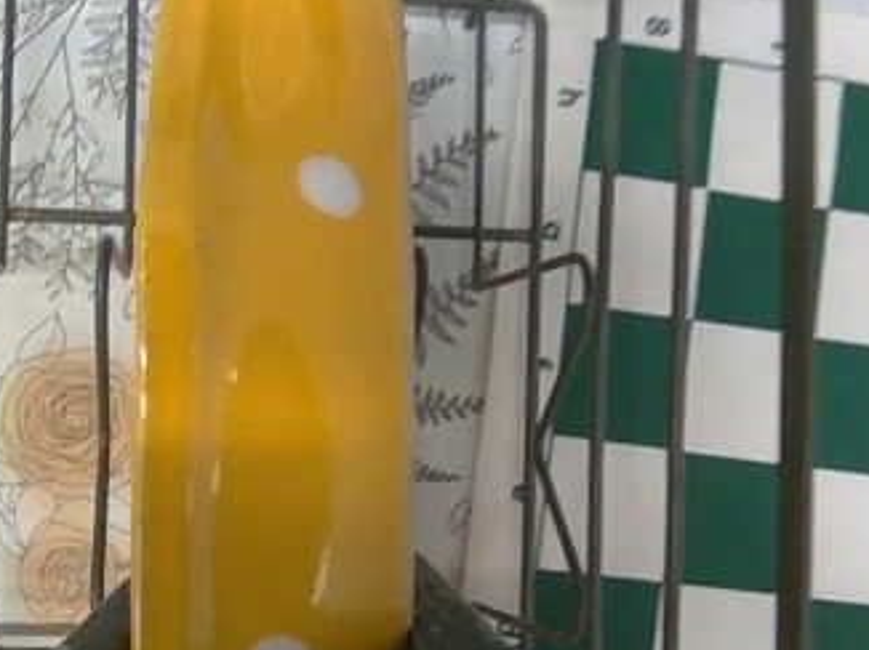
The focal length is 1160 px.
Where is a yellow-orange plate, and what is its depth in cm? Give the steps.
Pixel: (270, 289)
Endpoints: (139, 444), (406, 444)
Size in the image = 406 - 139 = 267 px
Real size ~ 2.7 cm
Depth = focal length * real size / size in the image = 1160 * 2.7 / 267 = 11.7 cm
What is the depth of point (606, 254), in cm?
31.9
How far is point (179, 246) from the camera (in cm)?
11.1
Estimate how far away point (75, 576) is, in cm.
30.8
